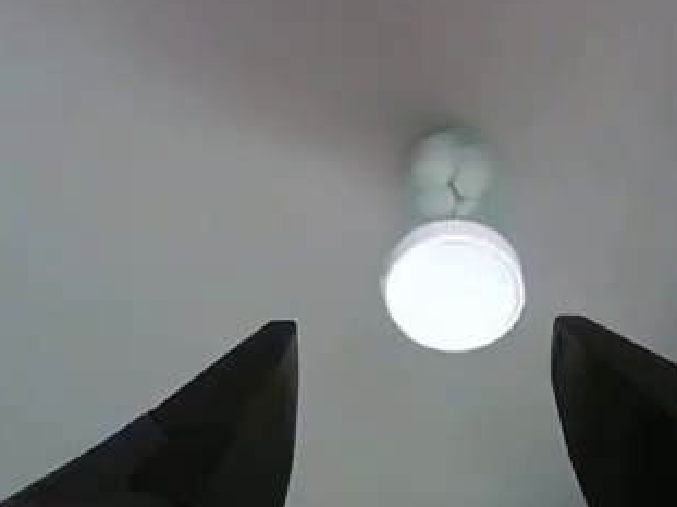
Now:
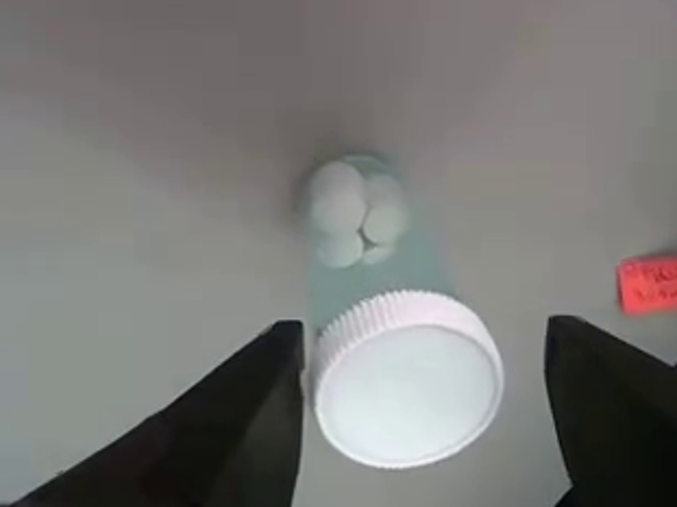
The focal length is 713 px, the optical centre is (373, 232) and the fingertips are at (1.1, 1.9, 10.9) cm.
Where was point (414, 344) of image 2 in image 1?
[456, 253]
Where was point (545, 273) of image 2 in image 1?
[621, 238]
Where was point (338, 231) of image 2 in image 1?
[432, 186]
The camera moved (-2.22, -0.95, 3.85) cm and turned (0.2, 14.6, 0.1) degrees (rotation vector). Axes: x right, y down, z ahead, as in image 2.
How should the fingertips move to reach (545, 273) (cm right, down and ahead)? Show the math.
In image 1: (621, 238)
Lens distortion: small
Corrected for the turn = (621, 238) rotated by (-0.2, -14.6, -0.1) degrees = (430, 240)
Parallax in x = 430 − 545 = -115 px
Pixels from centre = 430 − 373 = 57 px
Depth = (focal length × move right − pixels from centre × move ahead) / parallax = (713 × (-2.22) − 57 × 3.85) / (-115) = (-1582.86 − 219.45) / (-115) = -1802.31 / (-115) = 15.7 cm
Right of the camera = (x − centre x) × depth / focal length = (545 − 373) × 15.7 / 713 = 3.8 cm
Down from the camera = (y − centre y) × depth / focal length = (273 − 232) × 15.7 / 713 = 0.9 cm
From the fingertips = (right, down, depth) − fingertips = (3.8, 0.9, 15.7) − (1.1, 1.9, 10.9) = (2.7, -1.0, 4.8) cm
Would closing now pinch that exact spot? no
